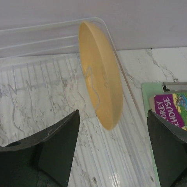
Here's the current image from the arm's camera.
gripper has to go left to reach the yellow plate near [100, 89]?
Answer: yep
Along the approach axis only, how far from the fingertips to the yellow plate near [100, 89]? Use a full sentence.
Answer: Only counting the approach direction, the yellow plate near [100, 89] is forward of the fingertip plane by 0.119 meters.
